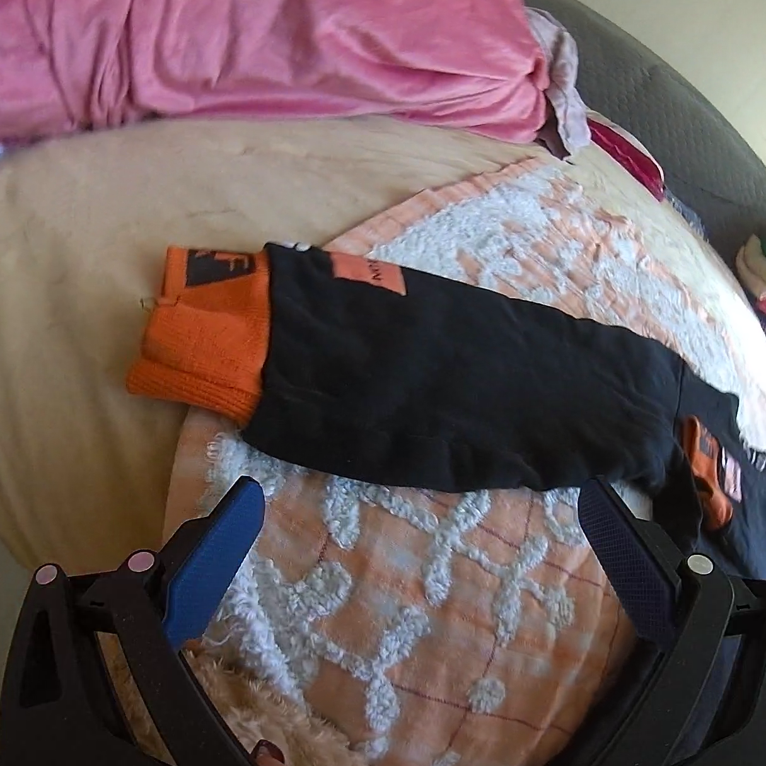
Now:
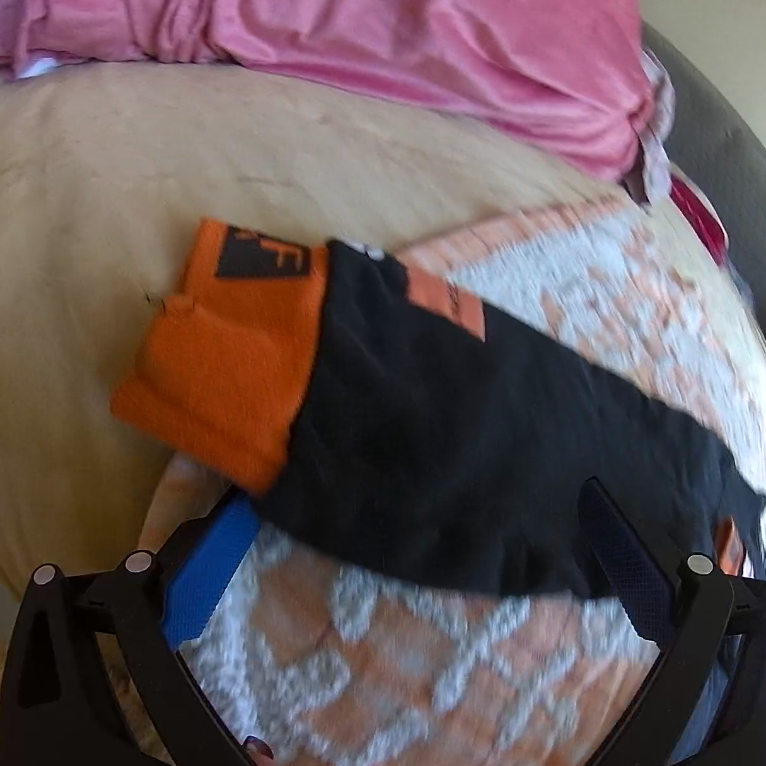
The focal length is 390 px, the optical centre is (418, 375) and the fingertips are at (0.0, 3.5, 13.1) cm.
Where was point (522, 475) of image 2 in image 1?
[455, 392]
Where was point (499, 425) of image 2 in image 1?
[427, 356]
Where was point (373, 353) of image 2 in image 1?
[313, 316]
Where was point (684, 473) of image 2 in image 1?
[630, 380]
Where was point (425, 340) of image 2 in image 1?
[354, 301]
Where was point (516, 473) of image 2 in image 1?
[448, 391]
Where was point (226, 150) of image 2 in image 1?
[171, 195]
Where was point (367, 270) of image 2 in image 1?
[300, 260]
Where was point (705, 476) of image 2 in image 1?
[655, 380]
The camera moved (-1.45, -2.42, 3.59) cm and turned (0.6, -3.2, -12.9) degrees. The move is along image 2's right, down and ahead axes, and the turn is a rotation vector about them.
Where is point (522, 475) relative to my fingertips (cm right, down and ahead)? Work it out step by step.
In image 1: (455, 392)
Lens distortion: too large to triangulate
Depth by eye ≈ 14.0 cm
Right of the camera ≈ 3.9 cm
Down from the camera ≈ 3.8 cm
From the fingertips = (right, down, depth) - fingertips = (3.9, 3.8, 14.0) - (0.0, 3.5, 13.1) = (3.9, 0.3, 0.9) cm
Between the fingers? maybe
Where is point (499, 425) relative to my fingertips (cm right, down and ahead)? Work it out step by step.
In image 1: (427, 356)
Lens distortion: small
With the camera's turn undone = (427, 356) rotated by (-0.6, 3.2, 12.9) degrees = (452, 365)
Shift in y = 365 - 425 = -60 px
Pixels from centre = 365 - 375 = -10 px
Depth = (focal length * move down - pixels from centre * move ahead) / shift = (390 * (-2.42) - (-10) * 3.59) / (-60) = (-943.8 - (-35.9)) / (-60) = -907.9 / (-60) = 15.1 cm
Right of the camera = (x - centre x) * depth / focal length = (499 - 418) * 15.1 / 390 = 3.1 cm
Down from the camera = (y - centre y) * depth / focal length = (425 - 375) * 15.1 / 390 = 1.9 cm
From the fingertips = (right, down, depth) - fingertips = (3.1, 1.9, 15.1) - (0.0, 3.5, 13.1) = (3.1, -1.6, 2.0) cm
Between the fingers? no
